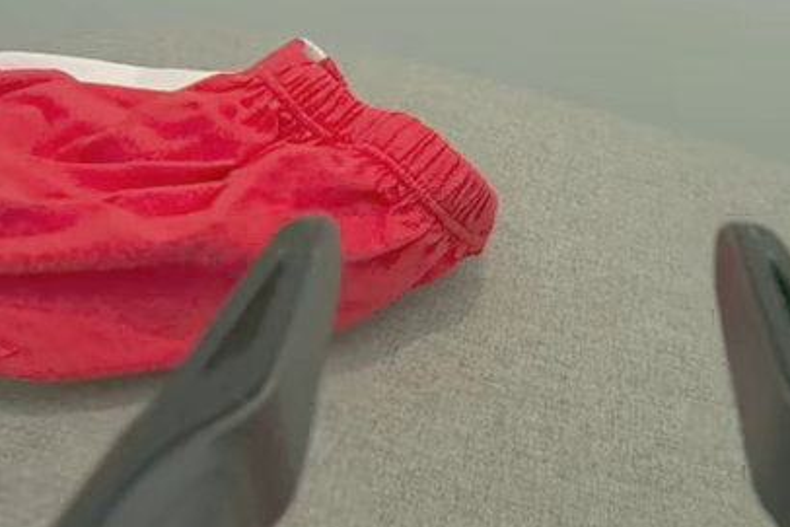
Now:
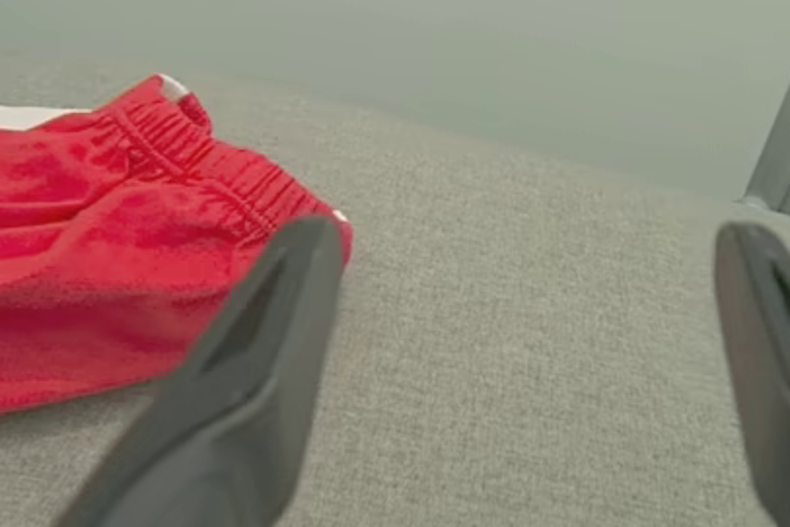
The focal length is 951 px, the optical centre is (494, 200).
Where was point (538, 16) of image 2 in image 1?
out of view
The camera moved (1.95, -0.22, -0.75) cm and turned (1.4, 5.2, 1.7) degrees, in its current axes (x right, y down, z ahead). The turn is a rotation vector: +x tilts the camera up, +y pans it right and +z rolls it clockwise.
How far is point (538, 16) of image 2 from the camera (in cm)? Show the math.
Match in image 1: out of view, so can't triangulate
Estimated depth ≈ 74.6 cm
